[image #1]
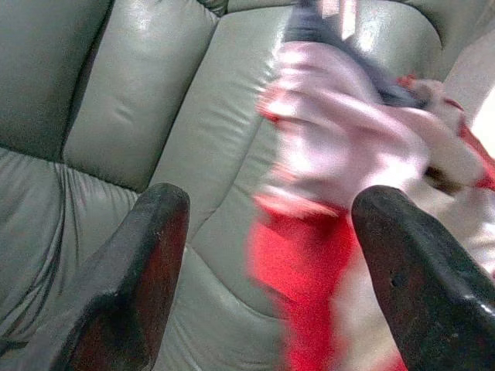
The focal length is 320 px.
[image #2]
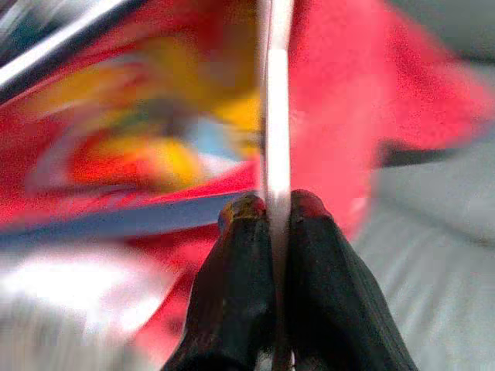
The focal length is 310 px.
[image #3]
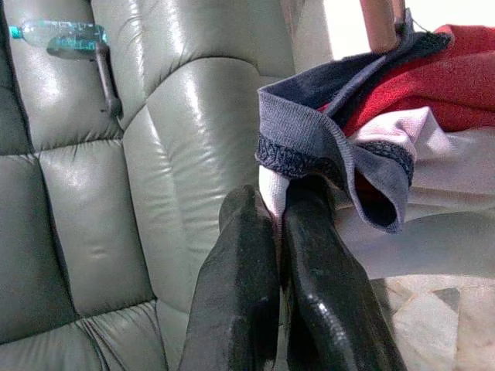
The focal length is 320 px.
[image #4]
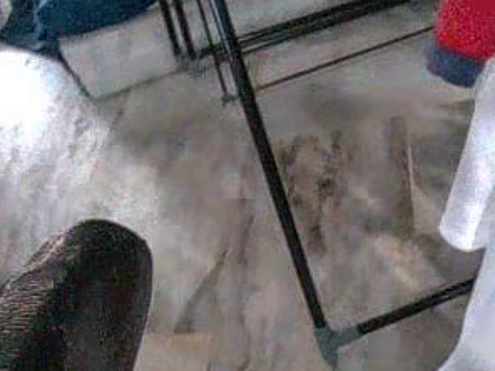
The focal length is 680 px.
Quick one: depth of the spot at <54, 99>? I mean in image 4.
138.5 centimetres
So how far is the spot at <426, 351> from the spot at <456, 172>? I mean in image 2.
23.7 centimetres
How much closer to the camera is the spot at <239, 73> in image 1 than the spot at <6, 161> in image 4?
58.5 centimetres
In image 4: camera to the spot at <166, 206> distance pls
112.0 centimetres
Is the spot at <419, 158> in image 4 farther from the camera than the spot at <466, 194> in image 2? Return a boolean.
true
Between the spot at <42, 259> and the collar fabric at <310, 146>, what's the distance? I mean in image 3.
106.8 centimetres
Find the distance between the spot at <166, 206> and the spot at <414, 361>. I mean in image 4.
48.1 centimetres
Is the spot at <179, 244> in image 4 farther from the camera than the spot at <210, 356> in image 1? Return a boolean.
true
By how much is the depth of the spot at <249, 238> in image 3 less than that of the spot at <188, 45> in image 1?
73.5 centimetres
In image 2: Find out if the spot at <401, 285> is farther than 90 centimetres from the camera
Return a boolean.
false
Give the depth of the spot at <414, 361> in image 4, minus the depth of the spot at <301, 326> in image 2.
77.5 centimetres
